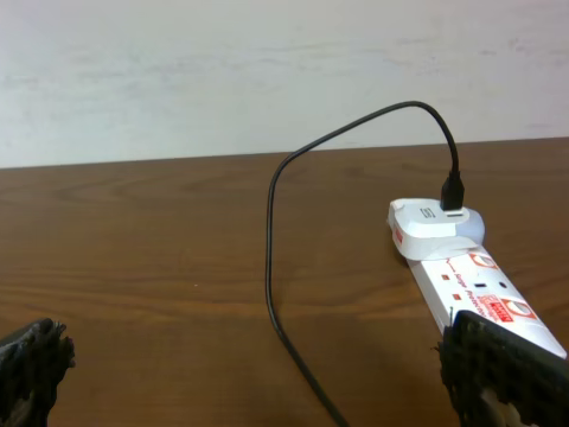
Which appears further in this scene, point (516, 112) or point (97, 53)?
point (516, 112)

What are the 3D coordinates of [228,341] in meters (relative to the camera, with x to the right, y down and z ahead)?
(-0.045, 0.100, 0.298)

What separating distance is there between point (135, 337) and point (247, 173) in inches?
11.73

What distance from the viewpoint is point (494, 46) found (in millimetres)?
553

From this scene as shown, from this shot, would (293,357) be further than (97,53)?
No

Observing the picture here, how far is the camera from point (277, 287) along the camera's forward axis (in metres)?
0.35

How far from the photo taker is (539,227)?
42.7cm

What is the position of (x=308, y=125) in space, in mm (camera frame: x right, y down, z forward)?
(36, -136, 601)

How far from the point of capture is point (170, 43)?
0.53 meters

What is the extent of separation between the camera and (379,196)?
1.558 ft

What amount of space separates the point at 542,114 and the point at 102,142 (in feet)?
2.22

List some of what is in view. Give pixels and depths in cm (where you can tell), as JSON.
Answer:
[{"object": "cable", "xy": [269, 237]}, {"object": "pale wall", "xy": [225, 71], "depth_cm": 55.2}]

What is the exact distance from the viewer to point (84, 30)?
0.51 metres

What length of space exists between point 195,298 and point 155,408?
10.4 centimetres

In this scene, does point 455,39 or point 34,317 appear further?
point 455,39

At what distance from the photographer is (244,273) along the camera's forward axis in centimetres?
36.6

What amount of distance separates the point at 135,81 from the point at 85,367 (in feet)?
1.38

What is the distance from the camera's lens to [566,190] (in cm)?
48.8
